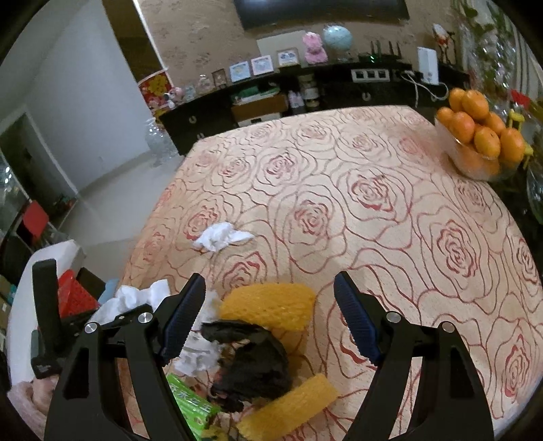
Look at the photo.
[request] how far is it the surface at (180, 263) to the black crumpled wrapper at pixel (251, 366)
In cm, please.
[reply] 19.7 centimetres
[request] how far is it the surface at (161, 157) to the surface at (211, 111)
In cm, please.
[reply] 82.9 centimetres
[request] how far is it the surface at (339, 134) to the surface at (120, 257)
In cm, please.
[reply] 127.0 centimetres
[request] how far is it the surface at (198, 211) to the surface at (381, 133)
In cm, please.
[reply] 39.3 centimetres
